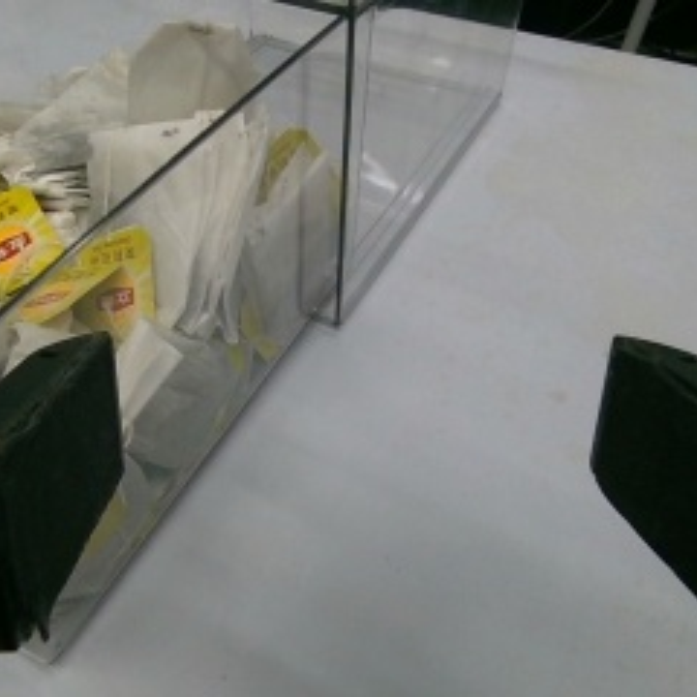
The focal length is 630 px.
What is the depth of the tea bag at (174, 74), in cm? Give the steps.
Real size ≈ 3.7 cm
Edges: (129, 74), (257, 74)
Size in the image = 257 - 129 = 128 px
Distance from the camera = focal length · real size / size in the image = 630 · 3.7 / 128 = 18.2 cm
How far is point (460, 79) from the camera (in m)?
0.24
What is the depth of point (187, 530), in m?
0.18
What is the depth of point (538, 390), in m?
0.21
